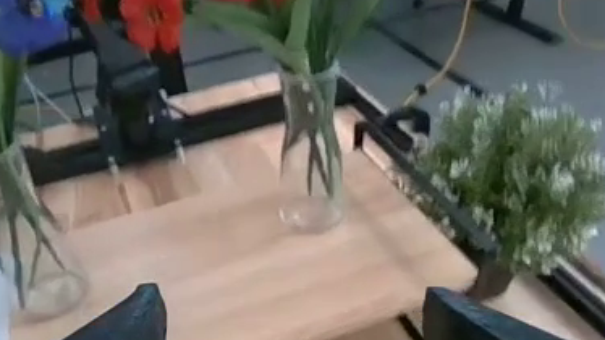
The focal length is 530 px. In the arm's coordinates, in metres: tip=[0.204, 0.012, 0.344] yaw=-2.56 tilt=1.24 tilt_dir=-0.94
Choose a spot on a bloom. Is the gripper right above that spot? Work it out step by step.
Bloom: at (152, 4)
Where the gripper would land: below the picture
Offset right in the picture ≈ -0.064 m
Offset up in the picture ≈ 0.205 m
Picture right, in the arm's axes = (cos(yaw), sin(yaw)) = (cos(-2.56), sin(-2.56)) = (-0.836, -0.549)
Picture up, in the arm's axes = (-sin(yaw), cos(yaw)) = (0.549, -0.836)
Move = offset right · picture right + offset up · picture up = -0.064 · (-0.836, -0.549) + 0.205 · (0.549, -0.836) = (0.166, -0.136) m
Goal = tip + move = (0.204, 0.012) + (0.166, -0.136) = (0.370, -0.124) m
Length of the move = √(0.166² + (-0.136)²) = 0.215 m
Lined up (within 0.02 m)? 0.215 ≥ 0.02, so no
